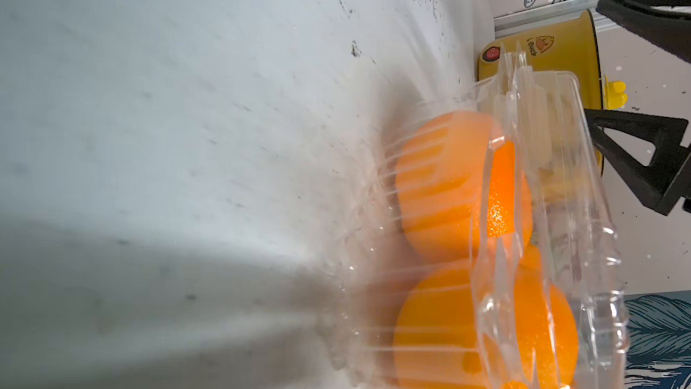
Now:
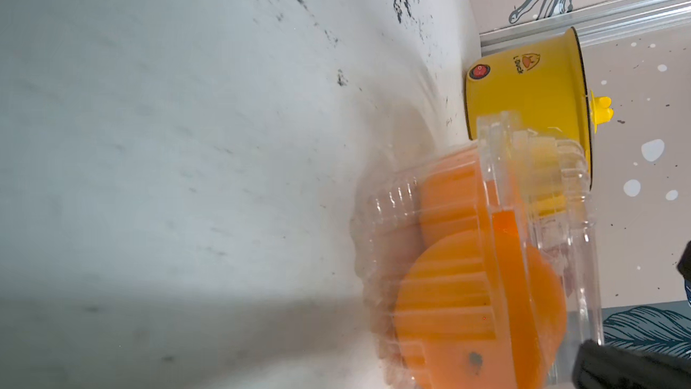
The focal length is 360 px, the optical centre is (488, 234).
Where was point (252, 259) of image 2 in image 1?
[268, 214]
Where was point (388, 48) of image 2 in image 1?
[401, 23]
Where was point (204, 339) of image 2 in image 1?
[223, 283]
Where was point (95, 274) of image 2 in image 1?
[125, 209]
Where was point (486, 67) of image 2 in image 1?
[499, 50]
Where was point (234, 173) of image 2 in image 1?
[252, 130]
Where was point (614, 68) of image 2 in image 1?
[630, 54]
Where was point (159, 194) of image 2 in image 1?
[183, 142]
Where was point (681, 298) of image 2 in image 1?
out of view
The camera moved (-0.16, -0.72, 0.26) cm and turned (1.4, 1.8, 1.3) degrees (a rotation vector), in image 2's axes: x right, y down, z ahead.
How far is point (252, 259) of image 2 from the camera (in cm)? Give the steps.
Same point in image 1: (268, 214)
Lens distortion: small
Corrected for the turn = (268, 214) rotated by (-1.4, -1.8, -1.3) degrees = (252, 228)
Disparity in y = 228 − 259 = -31 px
Pixels from centre = 228 − 234 = -6 px
Depth = (focal length × move down − pixels from centre × move ahead) ÷ disparity = (360 × (-0.72) − (-6) × 0.26) ÷ (-31) = (-259.2 − (-1.56)) ÷ (-31) = -257.64 ÷ (-31) = 8.3 cm
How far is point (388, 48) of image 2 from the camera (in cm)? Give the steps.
Same point in image 1: (401, 23)
Lens distortion: small, but non-square pixels can throw off triangulation
Estimated depth ≈ 19.5 cm
